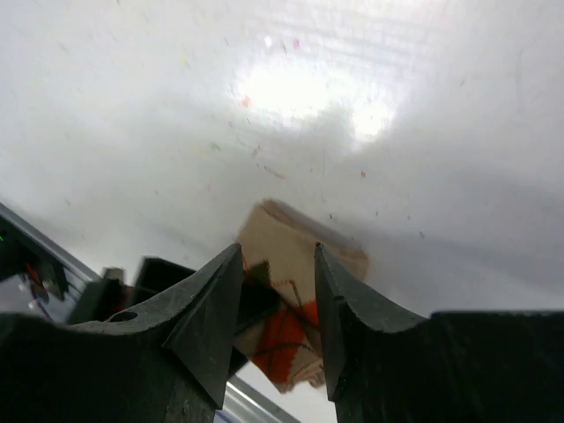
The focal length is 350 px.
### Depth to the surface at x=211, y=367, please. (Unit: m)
0.097m

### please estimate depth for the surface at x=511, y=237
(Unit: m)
0.143m

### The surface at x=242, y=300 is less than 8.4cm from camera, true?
no

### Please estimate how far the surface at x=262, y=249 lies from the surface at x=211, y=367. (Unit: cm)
11.3cm

